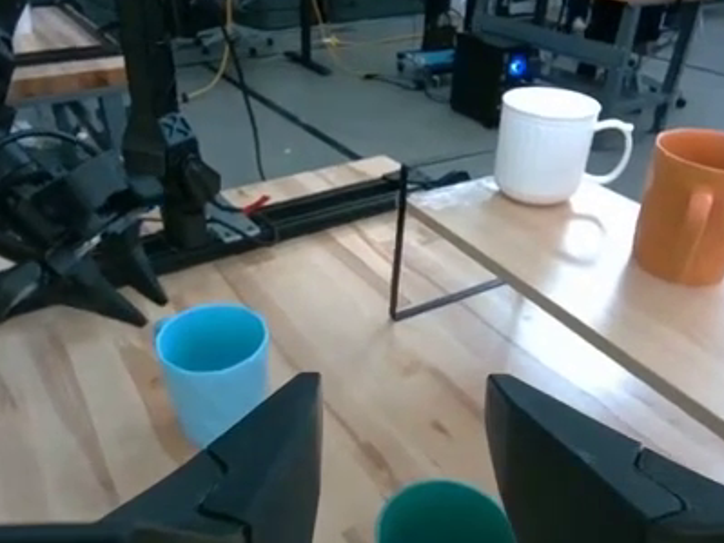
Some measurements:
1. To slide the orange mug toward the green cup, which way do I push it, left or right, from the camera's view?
left
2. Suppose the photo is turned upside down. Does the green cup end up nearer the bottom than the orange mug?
no
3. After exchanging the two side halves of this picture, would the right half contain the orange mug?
no
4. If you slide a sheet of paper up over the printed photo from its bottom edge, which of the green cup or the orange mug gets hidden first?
the green cup
